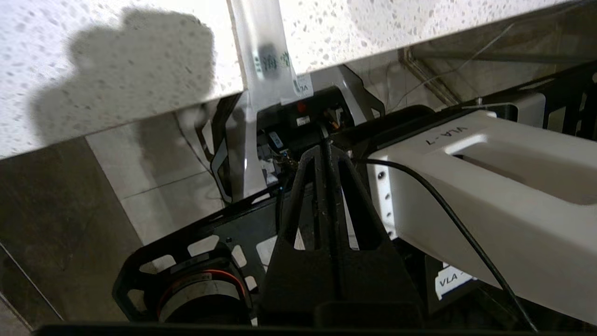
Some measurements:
Please tell me the depth of point 127,200 as seen from the camera. A rough figure will do. Reply in plain English. Answer: In camera coordinates, point 127,200 has a depth of 1098 millimetres.
Please tell me the depth of point 77,211 as seen from the camera. A rough figure will do. Reply in plain English. Answer: In camera coordinates, point 77,211 has a depth of 774 millimetres.
Please tell me the depth of point 210,241 as seen from the camera. A rough figure will do. Reply in plain English. Answer: In camera coordinates, point 210,241 has a depth of 324 millimetres.
Please tell me the depth of point 170,164 as seen from the camera. A rough figure will do. Reply in plain English. Answer: In camera coordinates, point 170,164 has a depth of 1109 millimetres.
Please tell me the depth of point 378,75 as seen from the camera. A rough figure will do. Reply in plain English. Answer: In camera coordinates, point 378,75 has a depth of 1261 millimetres.
Please tell me the depth of point 388,62 as seen from the camera. A rough figure will do. Reply in plain English. Answer: In camera coordinates, point 388,62 has a depth of 1258 millimetres.
please estimate depth for point 51,278
A rough figure will do. Reply in plain English. Answer: The image puts point 51,278 at a depth of 578 millimetres.
